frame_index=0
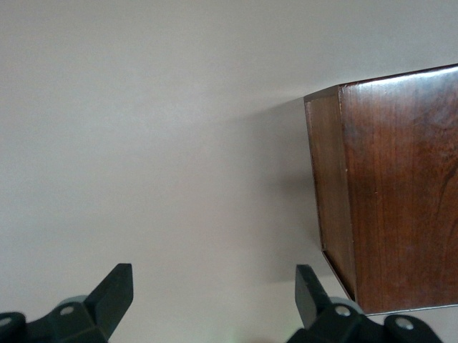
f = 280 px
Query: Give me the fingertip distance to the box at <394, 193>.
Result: The distance separating the box at <394, 193> from the fingertips is 32.2 centimeters.
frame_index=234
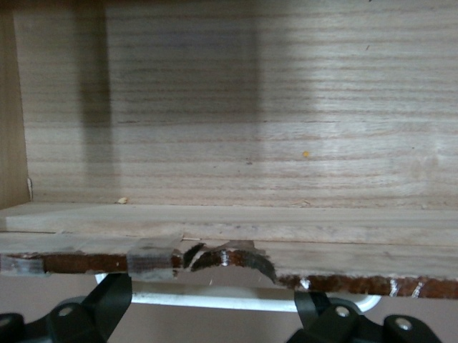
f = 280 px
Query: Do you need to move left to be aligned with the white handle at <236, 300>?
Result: No.
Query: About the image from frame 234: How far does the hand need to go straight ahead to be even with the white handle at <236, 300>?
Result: Ignoring sideways offset, the white handle at <236, 300> is ahead of the fingertips along the gripper's pointing direction by 4.3 centimeters.
